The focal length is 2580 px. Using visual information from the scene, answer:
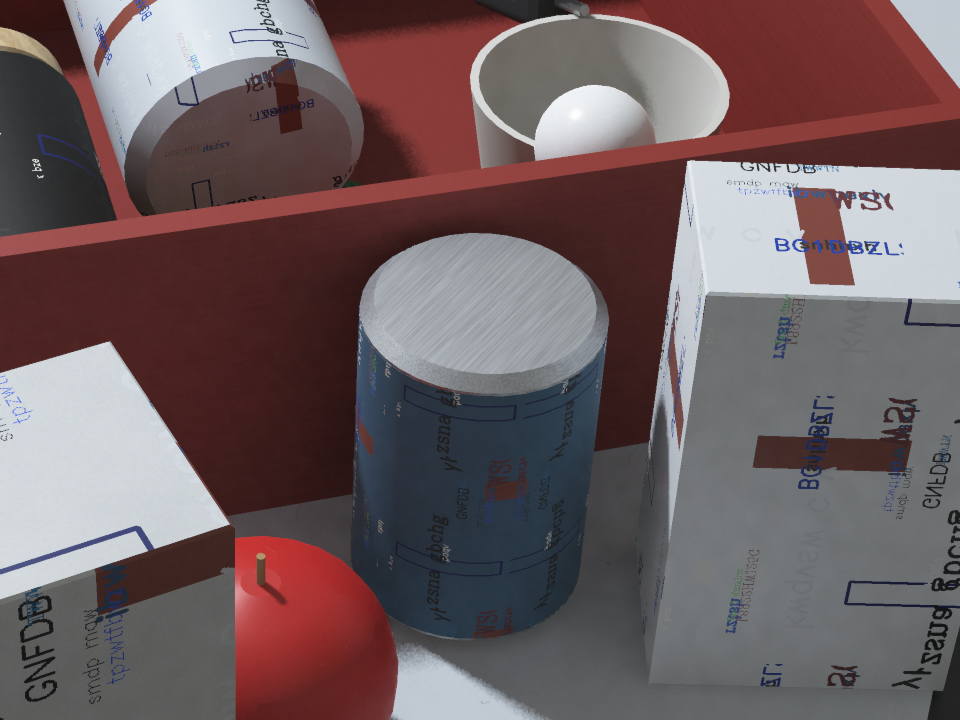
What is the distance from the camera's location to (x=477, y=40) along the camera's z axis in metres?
1.06

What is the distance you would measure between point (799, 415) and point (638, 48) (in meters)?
0.24

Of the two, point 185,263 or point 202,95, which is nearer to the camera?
point 185,263

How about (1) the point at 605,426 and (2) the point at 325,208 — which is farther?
(1) the point at 605,426

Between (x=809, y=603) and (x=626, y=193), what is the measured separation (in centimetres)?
14.0

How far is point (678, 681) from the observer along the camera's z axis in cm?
79.8

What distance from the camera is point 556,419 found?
2.470ft

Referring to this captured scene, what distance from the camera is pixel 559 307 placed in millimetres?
762

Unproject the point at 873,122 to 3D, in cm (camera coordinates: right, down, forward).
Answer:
(12.6, -7.6, 82.8)

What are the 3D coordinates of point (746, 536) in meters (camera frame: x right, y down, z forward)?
(0.078, 0.052, 0.758)

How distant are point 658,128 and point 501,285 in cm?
18.9

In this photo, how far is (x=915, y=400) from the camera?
2.377 feet

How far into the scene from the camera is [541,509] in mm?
775

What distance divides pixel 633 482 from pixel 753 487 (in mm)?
127

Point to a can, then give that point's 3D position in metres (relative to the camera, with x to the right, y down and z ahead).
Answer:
[475, 433], at (-0.001, 0.021, 0.747)

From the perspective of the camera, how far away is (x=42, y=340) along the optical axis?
774 millimetres

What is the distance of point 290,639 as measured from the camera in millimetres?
710

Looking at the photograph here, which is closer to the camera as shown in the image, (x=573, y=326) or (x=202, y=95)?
(x=573, y=326)
